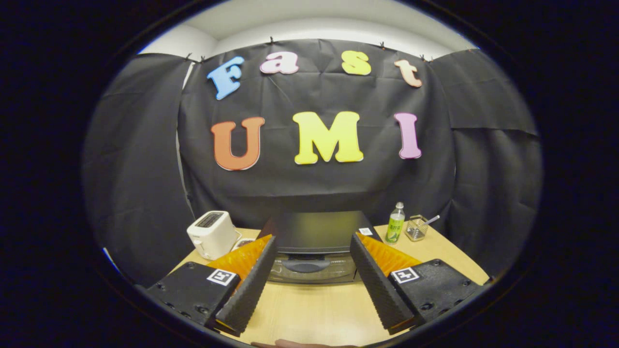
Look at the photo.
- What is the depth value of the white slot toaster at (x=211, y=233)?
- approximately 41.7 centimetres
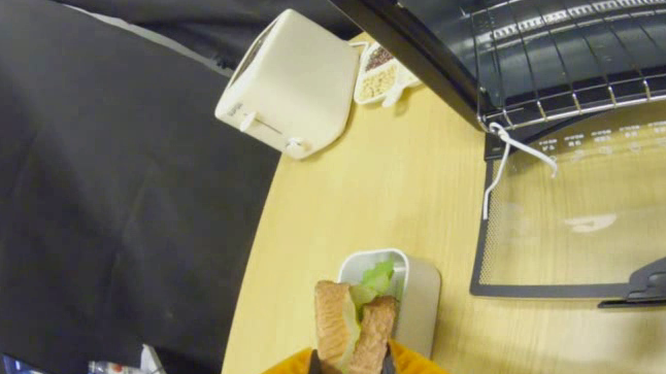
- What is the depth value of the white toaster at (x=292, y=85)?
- approximately 37.3 centimetres
